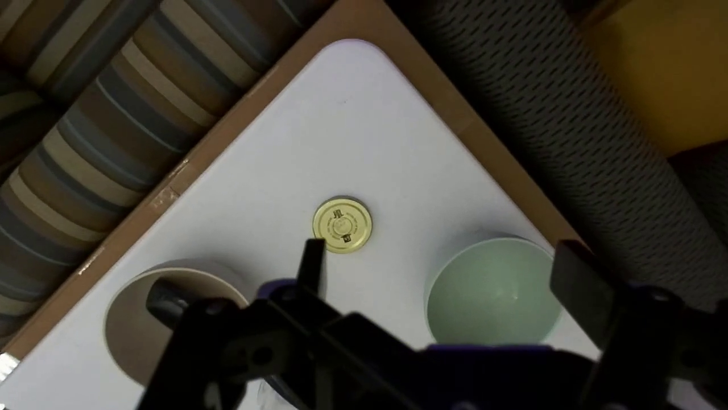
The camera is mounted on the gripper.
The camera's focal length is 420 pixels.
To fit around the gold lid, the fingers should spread 64 mm.
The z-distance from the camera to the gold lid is 456 mm.
